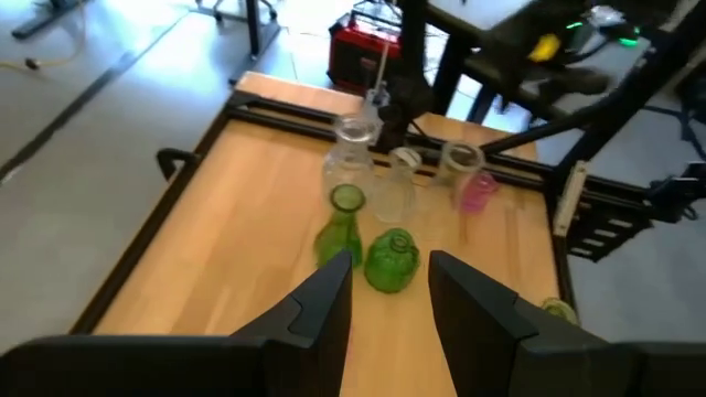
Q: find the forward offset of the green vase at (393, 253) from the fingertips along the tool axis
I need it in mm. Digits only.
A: 267
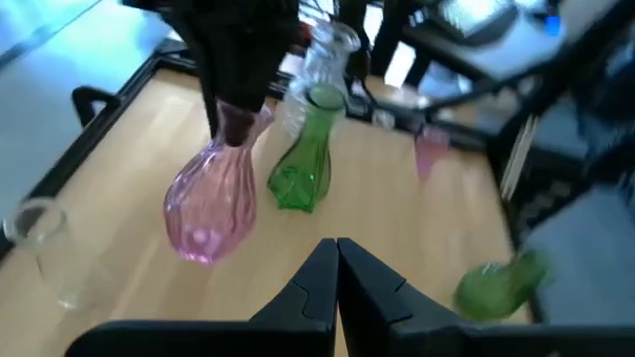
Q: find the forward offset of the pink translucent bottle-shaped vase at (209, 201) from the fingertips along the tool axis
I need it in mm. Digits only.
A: 104
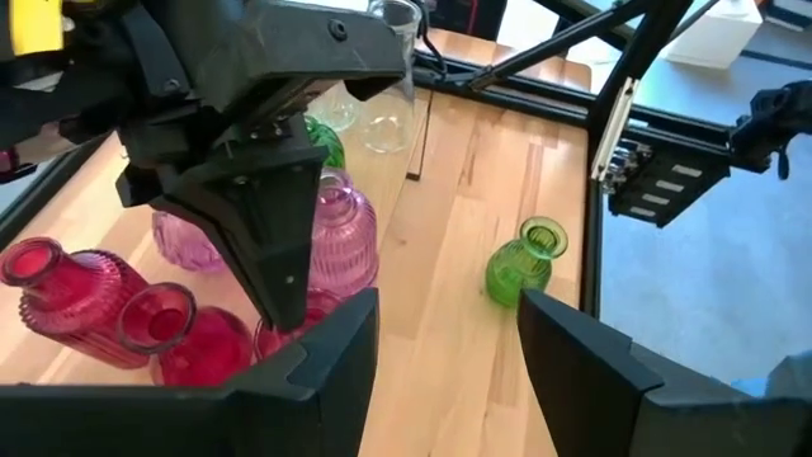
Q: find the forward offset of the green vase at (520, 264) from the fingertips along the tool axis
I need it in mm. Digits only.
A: 314
